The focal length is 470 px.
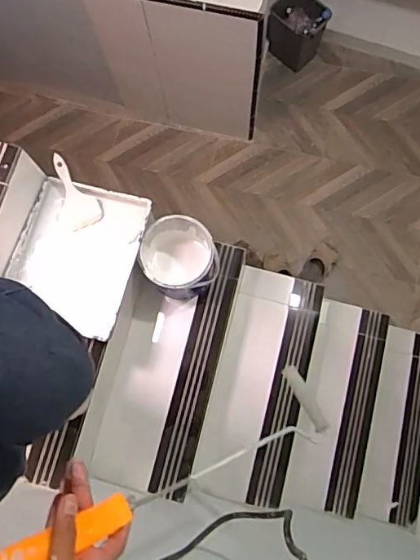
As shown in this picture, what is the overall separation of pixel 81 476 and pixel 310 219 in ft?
6.594

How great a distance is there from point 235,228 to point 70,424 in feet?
4.655

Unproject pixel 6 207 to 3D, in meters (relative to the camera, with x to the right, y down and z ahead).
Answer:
(-0.499, -0.178, 1.120)

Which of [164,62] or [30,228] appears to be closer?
[30,228]

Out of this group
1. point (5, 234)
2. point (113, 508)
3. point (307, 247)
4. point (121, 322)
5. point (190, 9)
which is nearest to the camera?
point (113, 508)

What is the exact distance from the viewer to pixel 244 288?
5.205ft

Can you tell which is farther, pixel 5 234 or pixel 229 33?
pixel 229 33

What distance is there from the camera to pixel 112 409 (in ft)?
4.314

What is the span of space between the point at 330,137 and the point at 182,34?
1027mm

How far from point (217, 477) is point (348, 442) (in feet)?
1.744

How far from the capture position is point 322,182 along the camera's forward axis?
2.357 m

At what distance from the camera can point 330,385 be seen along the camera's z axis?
177.6cm

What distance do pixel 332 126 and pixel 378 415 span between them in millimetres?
1421

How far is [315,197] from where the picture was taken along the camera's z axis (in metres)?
2.344

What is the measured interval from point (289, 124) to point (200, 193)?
0.603 m

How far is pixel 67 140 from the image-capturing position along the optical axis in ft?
8.016

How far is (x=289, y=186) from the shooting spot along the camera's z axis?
236.6 cm

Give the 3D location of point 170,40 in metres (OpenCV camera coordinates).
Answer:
(-0.154, -0.942, 1.797)

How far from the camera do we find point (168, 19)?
5.519 feet

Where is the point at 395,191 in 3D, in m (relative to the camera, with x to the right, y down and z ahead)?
(0.911, -0.438, 2.350)

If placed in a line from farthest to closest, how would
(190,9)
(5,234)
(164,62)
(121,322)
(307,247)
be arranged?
1. (307,247)
2. (164,62)
3. (190,9)
4. (121,322)
5. (5,234)

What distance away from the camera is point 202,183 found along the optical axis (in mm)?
2384

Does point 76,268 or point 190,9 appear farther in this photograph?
point 190,9
